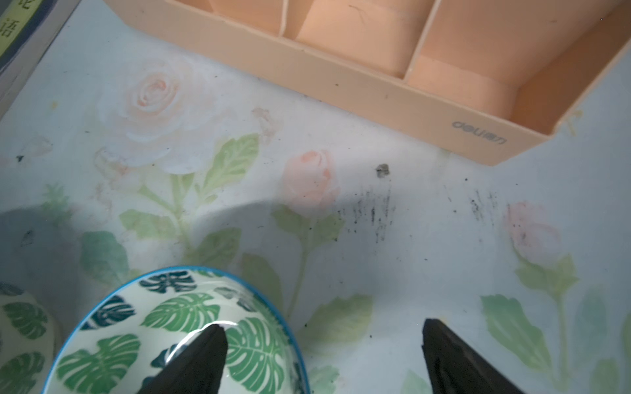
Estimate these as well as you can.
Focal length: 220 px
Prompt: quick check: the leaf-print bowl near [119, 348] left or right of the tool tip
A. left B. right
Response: A. left

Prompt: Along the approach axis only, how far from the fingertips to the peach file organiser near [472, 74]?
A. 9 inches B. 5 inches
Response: B. 5 inches

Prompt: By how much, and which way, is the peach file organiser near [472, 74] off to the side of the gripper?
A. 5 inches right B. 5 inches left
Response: A. 5 inches right

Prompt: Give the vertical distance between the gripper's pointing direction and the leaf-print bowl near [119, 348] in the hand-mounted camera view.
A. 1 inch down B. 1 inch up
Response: A. 1 inch down

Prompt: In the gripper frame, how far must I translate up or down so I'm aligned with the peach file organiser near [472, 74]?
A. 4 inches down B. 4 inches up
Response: B. 4 inches up

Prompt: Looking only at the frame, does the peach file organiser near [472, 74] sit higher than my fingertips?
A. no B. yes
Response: B. yes

